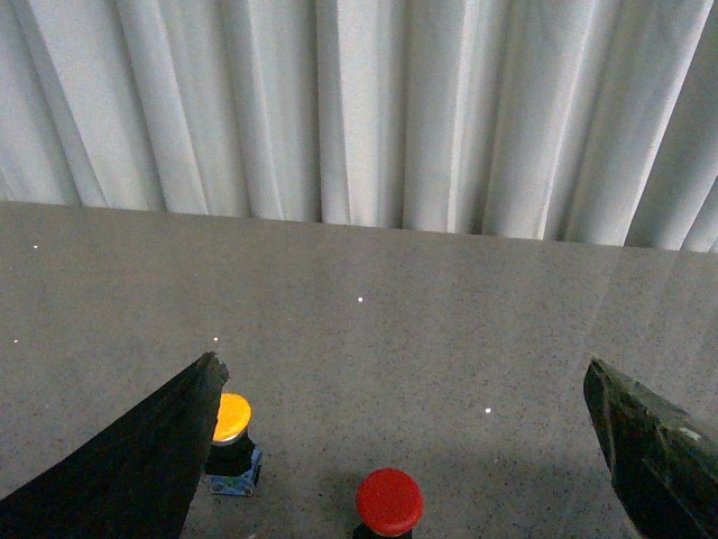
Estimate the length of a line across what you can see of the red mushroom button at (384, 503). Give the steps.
Real span ~ 3.9 cm
Endpoints: (356, 503), (423, 503)
Span in the image = 423 - 356 = 67 px
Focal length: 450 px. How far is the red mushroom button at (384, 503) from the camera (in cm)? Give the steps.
Depth = focal length * real span / span in the image = 450 * 3.9 / 67 = 26.2 cm
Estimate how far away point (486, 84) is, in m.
0.62
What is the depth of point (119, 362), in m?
0.46
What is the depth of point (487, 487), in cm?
33.5
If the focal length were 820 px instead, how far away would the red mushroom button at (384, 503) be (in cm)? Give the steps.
Depth = focal length * real span / span in the image = 820 * 3.9 / 67 = 47.7 cm
